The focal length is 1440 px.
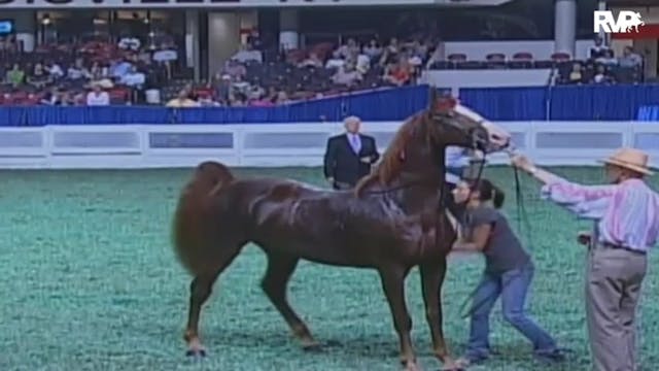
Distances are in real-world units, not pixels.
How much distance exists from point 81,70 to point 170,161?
1364cm

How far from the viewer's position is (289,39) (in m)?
44.8

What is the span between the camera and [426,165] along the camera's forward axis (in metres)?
8.70

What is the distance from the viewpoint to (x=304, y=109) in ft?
94.3

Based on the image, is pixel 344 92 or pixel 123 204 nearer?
pixel 123 204

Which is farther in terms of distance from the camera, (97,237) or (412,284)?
(97,237)

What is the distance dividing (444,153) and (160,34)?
3801 cm

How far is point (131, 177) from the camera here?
25.2 meters

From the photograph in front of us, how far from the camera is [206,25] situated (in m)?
46.3

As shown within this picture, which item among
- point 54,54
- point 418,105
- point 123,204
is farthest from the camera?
point 54,54

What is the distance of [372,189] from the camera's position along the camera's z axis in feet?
29.3

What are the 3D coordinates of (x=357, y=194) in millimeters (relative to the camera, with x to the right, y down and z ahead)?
(176, 54, 8977)

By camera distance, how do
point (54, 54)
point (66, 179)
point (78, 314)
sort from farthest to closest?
point (54, 54) → point (66, 179) → point (78, 314)

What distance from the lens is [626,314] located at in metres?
7.92

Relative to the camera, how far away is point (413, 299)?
11969mm

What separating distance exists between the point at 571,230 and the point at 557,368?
25.7 feet

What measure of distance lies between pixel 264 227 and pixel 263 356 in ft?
2.78

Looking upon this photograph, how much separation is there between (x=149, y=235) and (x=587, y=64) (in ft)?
72.4

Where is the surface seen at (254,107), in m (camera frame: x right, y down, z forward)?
(-1.48, -1.54, 28.53)

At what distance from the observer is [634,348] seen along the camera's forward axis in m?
8.20

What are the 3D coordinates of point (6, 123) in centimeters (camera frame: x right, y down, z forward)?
(-646, -125, 2886)

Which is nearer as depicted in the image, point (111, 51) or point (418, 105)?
point (418, 105)

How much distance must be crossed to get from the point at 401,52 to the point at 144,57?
7804 millimetres
